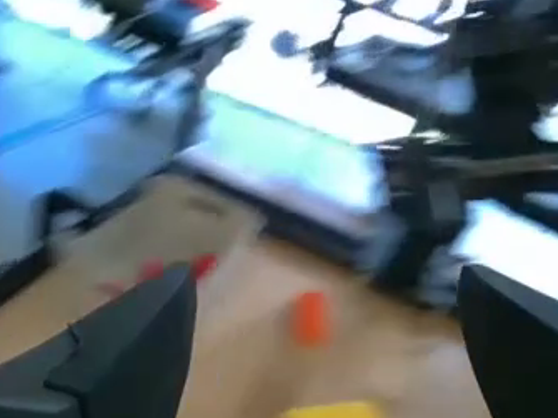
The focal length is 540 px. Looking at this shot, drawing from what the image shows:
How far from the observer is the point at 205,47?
238.8 centimetres

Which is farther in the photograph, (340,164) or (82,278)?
(340,164)

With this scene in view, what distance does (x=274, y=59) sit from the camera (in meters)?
3.400

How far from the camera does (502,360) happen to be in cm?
8.8

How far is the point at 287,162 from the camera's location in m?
2.971

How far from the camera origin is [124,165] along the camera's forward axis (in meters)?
2.682

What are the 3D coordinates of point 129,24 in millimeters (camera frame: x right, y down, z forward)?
(-588, -725, 2085)

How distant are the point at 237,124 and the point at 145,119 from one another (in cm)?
55.2

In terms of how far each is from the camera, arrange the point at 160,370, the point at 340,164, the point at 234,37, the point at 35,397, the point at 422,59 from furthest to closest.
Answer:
the point at 340,164, the point at 234,37, the point at 422,59, the point at 160,370, the point at 35,397

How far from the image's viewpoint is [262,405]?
505 millimetres

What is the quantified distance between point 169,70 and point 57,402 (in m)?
3.528

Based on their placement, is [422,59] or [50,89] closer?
[422,59]

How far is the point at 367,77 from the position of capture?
1.154 metres

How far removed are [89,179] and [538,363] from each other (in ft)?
8.465

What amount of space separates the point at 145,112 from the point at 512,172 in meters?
3.197

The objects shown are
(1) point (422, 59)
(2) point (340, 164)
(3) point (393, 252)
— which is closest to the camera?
(3) point (393, 252)

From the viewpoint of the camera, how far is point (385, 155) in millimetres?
392

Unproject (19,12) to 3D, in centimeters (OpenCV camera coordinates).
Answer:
(-189.6, -143.4, 385.6)

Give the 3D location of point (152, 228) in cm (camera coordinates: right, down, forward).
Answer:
(-15.3, 2.4, 65.1)

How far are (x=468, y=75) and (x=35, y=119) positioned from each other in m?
2.881

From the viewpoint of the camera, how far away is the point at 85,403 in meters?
0.060

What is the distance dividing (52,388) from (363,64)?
1231 mm

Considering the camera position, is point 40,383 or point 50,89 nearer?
point 40,383
